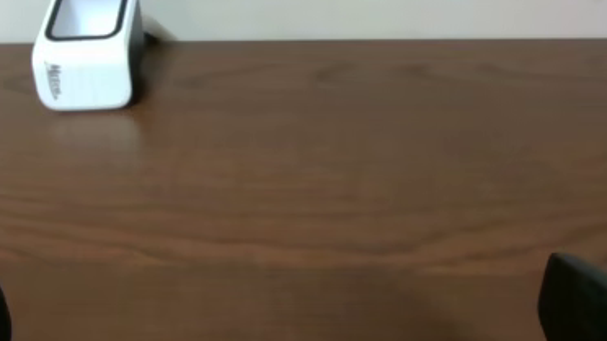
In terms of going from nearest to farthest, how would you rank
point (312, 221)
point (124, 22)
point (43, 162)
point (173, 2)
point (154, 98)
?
point (312, 221) → point (43, 162) → point (124, 22) → point (154, 98) → point (173, 2)

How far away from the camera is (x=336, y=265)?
329 millimetres

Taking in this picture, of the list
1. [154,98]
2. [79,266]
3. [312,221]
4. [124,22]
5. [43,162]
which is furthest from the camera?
[154,98]

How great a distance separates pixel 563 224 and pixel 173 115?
0.316 metres

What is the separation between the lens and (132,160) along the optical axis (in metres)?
0.414

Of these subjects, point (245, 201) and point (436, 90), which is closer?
point (245, 201)

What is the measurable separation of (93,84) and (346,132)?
229 millimetres

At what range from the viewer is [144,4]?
0.580 meters

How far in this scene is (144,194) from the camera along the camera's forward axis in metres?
0.380

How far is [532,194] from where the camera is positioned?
384 mm

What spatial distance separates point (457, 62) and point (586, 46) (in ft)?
0.490

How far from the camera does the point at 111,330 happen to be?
289 millimetres

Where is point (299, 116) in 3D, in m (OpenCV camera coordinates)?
(-0.004, -0.048, 0.466)

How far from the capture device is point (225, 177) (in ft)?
1.307

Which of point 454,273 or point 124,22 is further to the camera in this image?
point 124,22

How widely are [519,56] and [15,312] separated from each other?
1.675 feet

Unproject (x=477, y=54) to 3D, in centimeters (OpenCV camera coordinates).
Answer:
(18.2, -12.3, 56.5)

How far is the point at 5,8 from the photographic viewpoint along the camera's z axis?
587 mm

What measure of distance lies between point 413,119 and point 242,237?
0.197 meters

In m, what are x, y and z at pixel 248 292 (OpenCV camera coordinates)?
(-0.032, 0.070, 0.311)

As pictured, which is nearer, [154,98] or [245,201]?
[245,201]

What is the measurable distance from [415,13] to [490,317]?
0.373 m

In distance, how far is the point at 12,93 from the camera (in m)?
0.503
